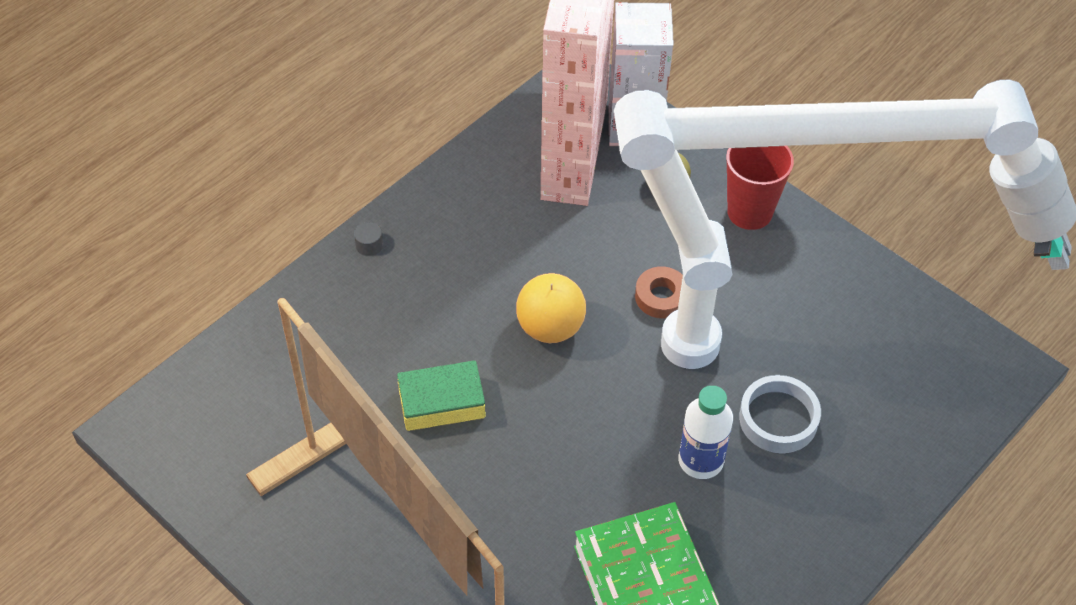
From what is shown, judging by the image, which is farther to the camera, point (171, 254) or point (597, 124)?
point (171, 254)

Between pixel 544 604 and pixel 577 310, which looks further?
pixel 577 310

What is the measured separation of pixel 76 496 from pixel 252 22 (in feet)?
3.578

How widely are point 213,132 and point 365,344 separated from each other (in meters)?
1.206

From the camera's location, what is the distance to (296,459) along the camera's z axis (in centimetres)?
176.0

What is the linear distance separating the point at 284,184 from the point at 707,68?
859 millimetres

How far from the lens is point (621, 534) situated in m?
1.682

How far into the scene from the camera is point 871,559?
1707mm

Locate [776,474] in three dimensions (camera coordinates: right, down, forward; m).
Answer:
(0.272, 0.197, 1.768)

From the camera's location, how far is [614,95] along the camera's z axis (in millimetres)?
1977

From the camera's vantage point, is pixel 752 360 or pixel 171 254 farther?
pixel 171 254

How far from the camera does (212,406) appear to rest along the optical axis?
181.5 cm

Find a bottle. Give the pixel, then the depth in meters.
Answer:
(706, 434), 1.687 meters

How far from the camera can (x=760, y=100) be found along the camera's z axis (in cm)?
299.9

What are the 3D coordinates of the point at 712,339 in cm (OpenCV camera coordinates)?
(20.7, 4.3, 183.4)

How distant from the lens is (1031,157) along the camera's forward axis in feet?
5.400

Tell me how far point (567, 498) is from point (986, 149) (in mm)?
1525

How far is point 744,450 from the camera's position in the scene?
5.859ft

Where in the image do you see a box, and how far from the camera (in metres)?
[573, 96], 1.834 metres
